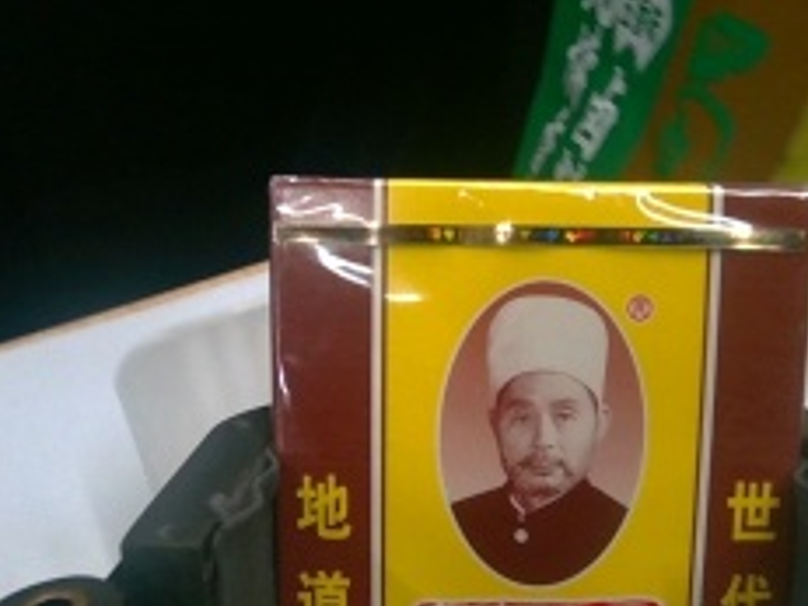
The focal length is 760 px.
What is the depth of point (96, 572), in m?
0.313
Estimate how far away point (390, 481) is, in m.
0.084
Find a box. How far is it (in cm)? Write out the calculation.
Pixel: (543, 334)
Endpoints: (282, 503), (793, 513)
Size in the image = sqrt((793 - 282)^2 + (513 - 503)^2) = 511 px
Physical size ≈ 5.7 cm
Distance = focal length * physical size / size in the image = 760 * 5.7 / 511 = 8.5 cm
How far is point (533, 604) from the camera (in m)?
0.086
